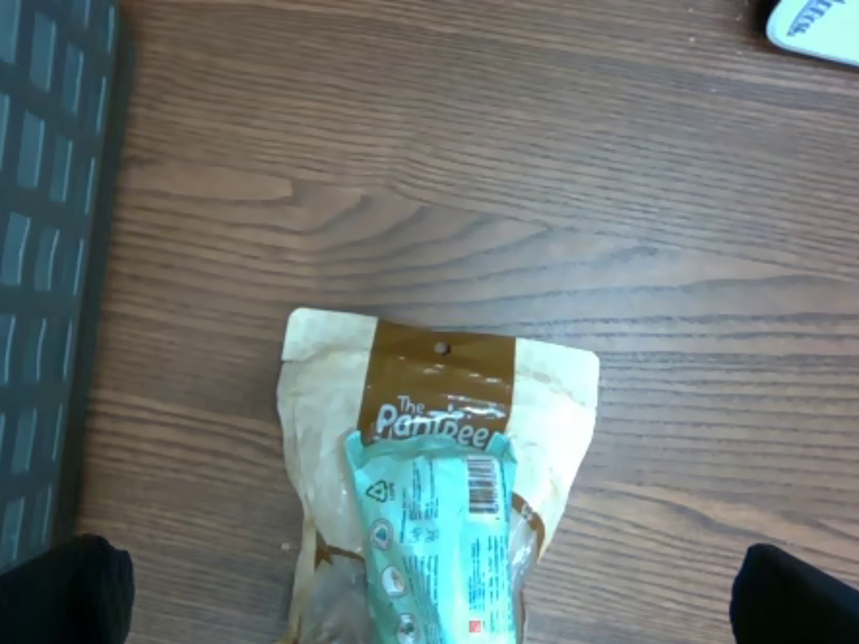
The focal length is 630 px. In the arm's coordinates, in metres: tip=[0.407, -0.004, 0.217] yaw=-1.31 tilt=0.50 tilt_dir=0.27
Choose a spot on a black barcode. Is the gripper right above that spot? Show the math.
Black barcode: at (481, 464)
Where the gripper would land: (425, 444)
Error right in the picture ≈ 0.026 m
Error up in the picture ≈ -0.009 m
Picture right, in the arm's axes = (cos(yaw), sin(yaw)) = (cos(-1.31), sin(-1.31)) = (0.258, -0.966)
Picture up, in the arm's axes = (-sin(yaw), cos(yaw)) = (0.966, 0.258)
Move = error right × picture right + error up × picture up = 0.026 × (0.258, -0.966) + (-0.009) × (0.966, 0.258) = (-0.002, -0.027) m
Goal = tip + move = (0.407, -0.004) + (-0.002, -0.027) = (0.405, -0.031) m
Distance to move = √((-0.002)² + (-0.027)²) = 0.027 m
Lined up (within 0.02 m)? 0.027 ≥ 0.02, so no
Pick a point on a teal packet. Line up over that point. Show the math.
Teal packet: at (433, 485)
Where the gripper would land: (425, 444)
Error right in the picture ≈ 0.004 m
Error up in the picture ≈ -0.017 m
Picture right, in the arm's axes = (cos(yaw), sin(yaw)) = (cos(-1.31), sin(-1.31)) = (0.258, -0.966)
Picture up, in the arm's axes = (-sin(yaw), cos(yaw)) = (0.966, 0.258)
Move = error right × picture right + error up × picture up = 0.004 × (0.258, -0.966) + (-0.017) × (0.966, 0.258) = (-0.015, -0.008) m
Goal = tip + move = (0.407, -0.004) + (-0.015, -0.008) = (0.392, -0.012) m
Distance to move = √((-0.015)² + (-0.008)²) = 0.017 m
Already lined up (within 0.02 m)? 0.017 < 0.02, so yes
